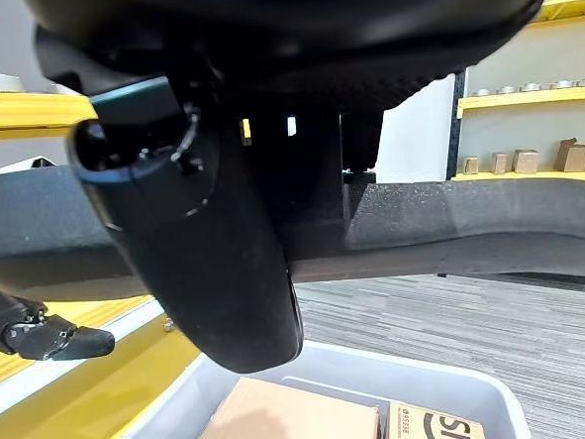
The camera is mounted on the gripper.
* **the point at 4,189 distance to camera:** 88 mm.
* **the point at 516,216 ↔ the point at 371,272 distance:** 42 mm.
* **the point at 124,248 z-depth:** 60 mm.
* **the point at 516,216 depth value:** 85 mm.
* **the point at 371,272 distance from lens:** 92 mm.
